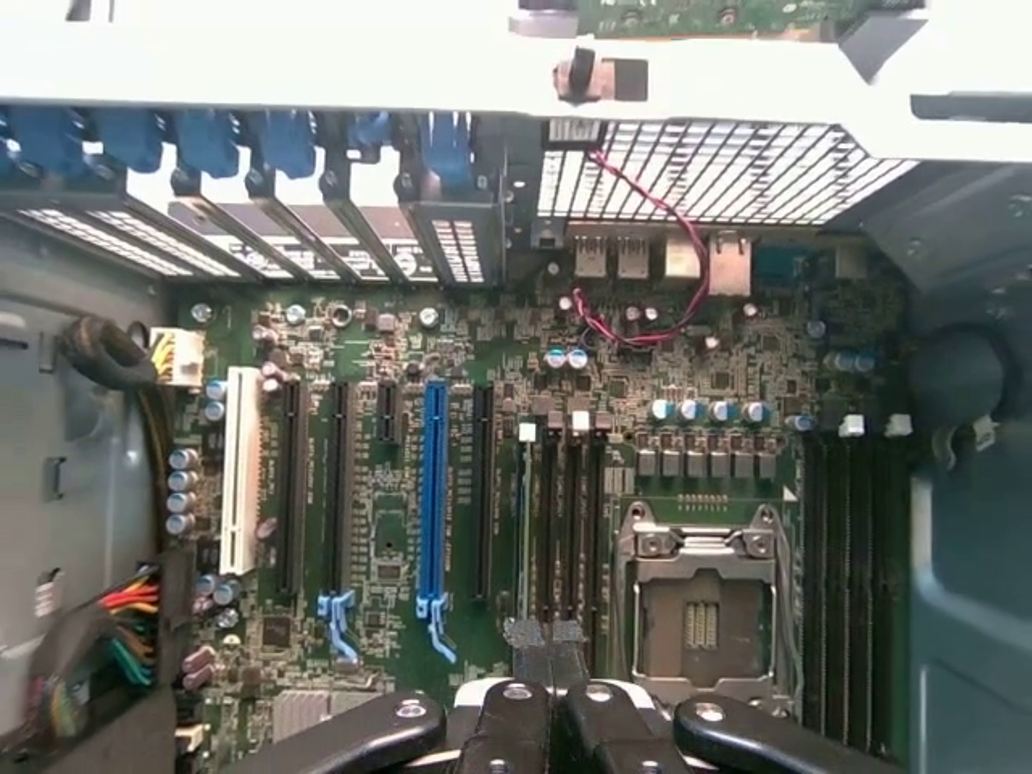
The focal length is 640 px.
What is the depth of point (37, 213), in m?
0.188
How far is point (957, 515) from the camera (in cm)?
25.5
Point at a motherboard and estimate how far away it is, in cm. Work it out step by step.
Position in the image: (421, 468)
Edges: (171, 516), (904, 495)
Span in the image = sqrt((904 - 171)**2 + (516 - 495)**2) = 733 px
Actual span ~ 31.8 cm
Depth = focal length * actual span / span in the image = 640 * 31.8 / 733 = 27.8 cm
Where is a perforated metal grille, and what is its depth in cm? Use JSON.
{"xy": [732, 173], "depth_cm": 19.7}
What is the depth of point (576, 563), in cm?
27.5
